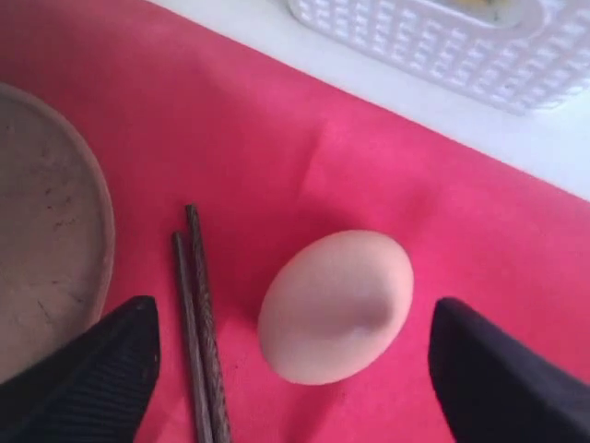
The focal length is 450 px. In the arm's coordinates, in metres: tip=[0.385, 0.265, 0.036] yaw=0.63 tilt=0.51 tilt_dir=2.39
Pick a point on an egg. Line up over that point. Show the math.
Egg: pixel (336, 305)
Going straight down, the gripper lands at: (296, 316)
Gap right in the image ~ 0.012 m
Gap up in the image ~ 0.003 m
Image right, in the arm's axes = (cos(yaw), sin(yaw)) = (cos(0.63), sin(0.63)) = (0.808, 0.589)
Image up, in the arm's axes = (-sin(yaw), cos(yaw)) = (-0.589, 0.808)
Move = gap right * image right + gap up * image up = 0.012 * (0.808, 0.589) + 0.003 * (-0.589, 0.808) = (0.008, 0.009) m
New position = tip + move = (0.385, 0.265) + (0.008, 0.009) = (0.393, 0.274) m
Distance to move = sqrt(0.008**2 + 0.009**2) = 0.012 m
Already lined up (within 0.02 m)? 0.012 < 0.02, so yes
